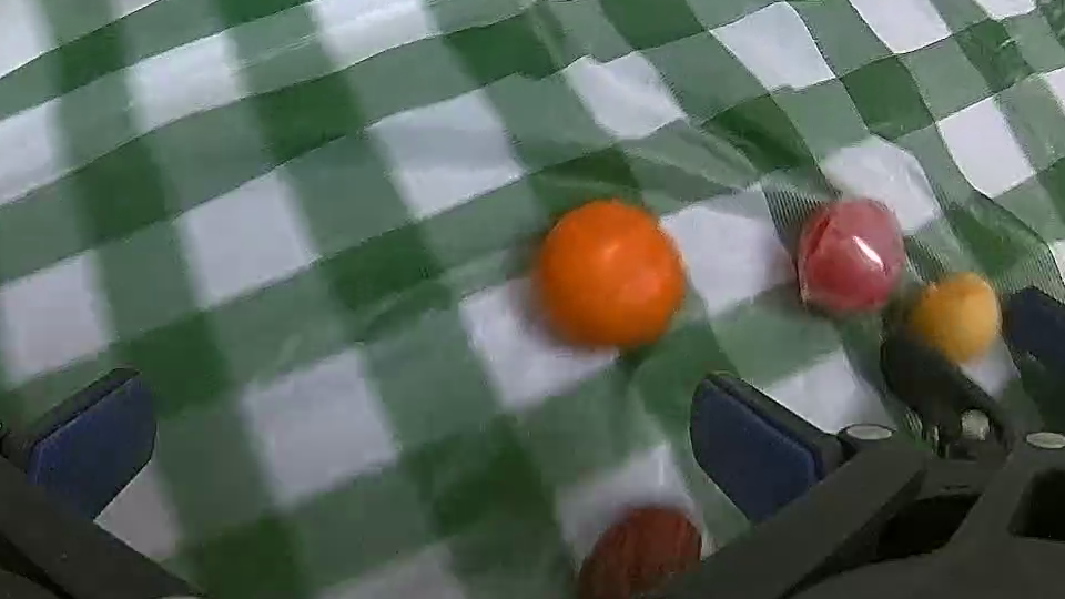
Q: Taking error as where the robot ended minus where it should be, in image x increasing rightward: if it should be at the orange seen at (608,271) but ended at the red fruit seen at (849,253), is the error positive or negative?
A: positive
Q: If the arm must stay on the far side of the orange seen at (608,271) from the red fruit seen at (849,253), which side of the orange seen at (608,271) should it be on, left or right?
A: left
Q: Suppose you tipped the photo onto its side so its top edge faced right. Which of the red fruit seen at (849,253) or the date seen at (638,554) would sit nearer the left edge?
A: the date
